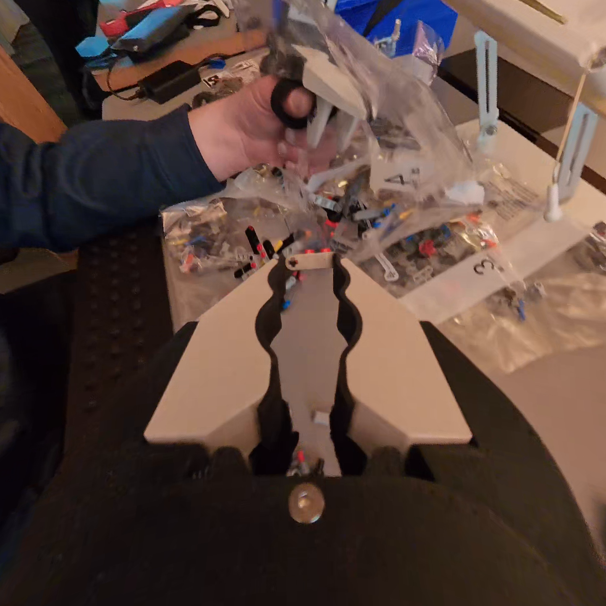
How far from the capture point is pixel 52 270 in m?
0.553

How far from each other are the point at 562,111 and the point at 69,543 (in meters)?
0.622

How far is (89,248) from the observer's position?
0.382 metres

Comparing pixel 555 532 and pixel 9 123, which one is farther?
pixel 9 123

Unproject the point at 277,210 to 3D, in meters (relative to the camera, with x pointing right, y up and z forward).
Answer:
(-0.032, 0.117, 0.383)

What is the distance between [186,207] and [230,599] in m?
0.375

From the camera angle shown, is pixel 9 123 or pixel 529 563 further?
pixel 9 123

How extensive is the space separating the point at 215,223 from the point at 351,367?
0.341 meters

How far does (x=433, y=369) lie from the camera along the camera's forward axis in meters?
0.078

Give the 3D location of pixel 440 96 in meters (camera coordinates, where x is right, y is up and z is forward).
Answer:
(0.220, 0.330, 0.470)

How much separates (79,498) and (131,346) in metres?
0.280

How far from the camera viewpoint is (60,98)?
7.525 feet

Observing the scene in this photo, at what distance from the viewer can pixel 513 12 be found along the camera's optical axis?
210mm

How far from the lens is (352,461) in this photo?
0.245 meters

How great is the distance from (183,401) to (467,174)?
0.613ft

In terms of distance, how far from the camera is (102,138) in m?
0.330

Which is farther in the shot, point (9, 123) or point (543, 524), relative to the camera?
point (9, 123)

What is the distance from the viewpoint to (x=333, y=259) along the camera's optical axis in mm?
138

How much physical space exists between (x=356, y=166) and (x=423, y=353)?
18.5 cm

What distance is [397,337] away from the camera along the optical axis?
0.088m

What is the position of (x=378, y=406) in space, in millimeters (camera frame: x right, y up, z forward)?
(17, -23, 70)
